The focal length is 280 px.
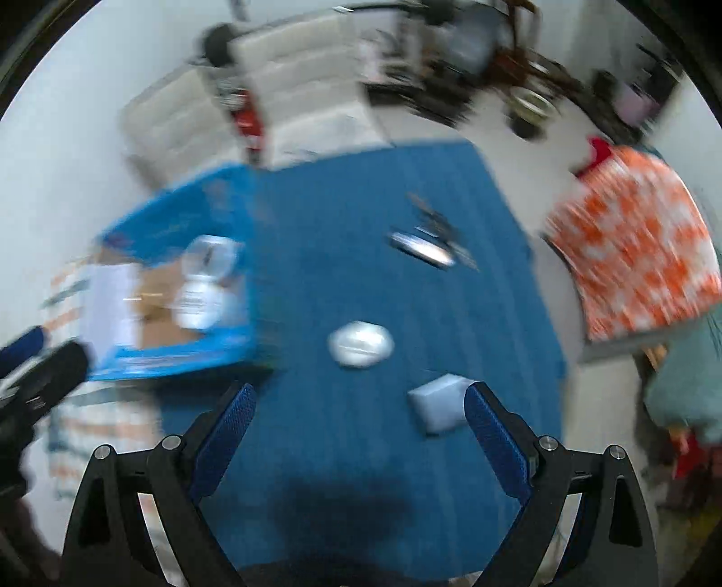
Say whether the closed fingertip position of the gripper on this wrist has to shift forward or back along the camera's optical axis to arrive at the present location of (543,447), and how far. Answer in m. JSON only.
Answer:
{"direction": "back", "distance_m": 0.067}

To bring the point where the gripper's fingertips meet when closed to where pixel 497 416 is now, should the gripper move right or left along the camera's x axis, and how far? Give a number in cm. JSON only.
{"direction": "right", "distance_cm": 4.7}

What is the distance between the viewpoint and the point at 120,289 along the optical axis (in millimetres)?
365

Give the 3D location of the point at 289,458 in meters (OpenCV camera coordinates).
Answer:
(-0.088, 0.196, 0.313)

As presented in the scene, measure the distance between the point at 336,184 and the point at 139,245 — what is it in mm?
360

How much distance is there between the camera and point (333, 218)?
39.4 cm

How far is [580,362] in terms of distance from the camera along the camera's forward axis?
0.553 meters

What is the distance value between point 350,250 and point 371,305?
8.4cm

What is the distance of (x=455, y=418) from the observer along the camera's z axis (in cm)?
28.2

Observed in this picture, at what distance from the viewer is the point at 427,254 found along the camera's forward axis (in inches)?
13.99

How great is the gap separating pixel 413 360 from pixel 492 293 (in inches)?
5.47

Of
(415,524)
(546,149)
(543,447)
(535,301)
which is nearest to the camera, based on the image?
(543,447)

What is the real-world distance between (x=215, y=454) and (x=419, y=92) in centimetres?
184.1

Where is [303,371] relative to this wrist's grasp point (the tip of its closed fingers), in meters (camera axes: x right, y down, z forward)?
(-0.071, 0.046, 0.212)

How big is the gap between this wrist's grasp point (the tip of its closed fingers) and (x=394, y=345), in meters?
0.214

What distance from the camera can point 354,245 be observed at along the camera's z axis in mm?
379

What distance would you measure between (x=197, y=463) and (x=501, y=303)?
0.365 m

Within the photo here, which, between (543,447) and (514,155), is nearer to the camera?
(543,447)

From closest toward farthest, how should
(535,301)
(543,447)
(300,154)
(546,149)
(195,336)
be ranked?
(543,447)
(535,301)
(195,336)
(300,154)
(546,149)

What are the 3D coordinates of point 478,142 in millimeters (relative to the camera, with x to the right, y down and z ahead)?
(694, -945, 1290)

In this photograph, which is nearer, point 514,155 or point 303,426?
point 303,426

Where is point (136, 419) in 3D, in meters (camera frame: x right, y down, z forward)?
(-0.394, 0.201, 0.348)

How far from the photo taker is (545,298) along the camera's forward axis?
2.004 feet

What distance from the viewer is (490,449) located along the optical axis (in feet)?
0.267

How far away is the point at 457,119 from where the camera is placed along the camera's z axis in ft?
4.419

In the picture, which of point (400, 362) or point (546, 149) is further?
point (546, 149)

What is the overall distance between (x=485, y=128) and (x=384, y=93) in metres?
0.690
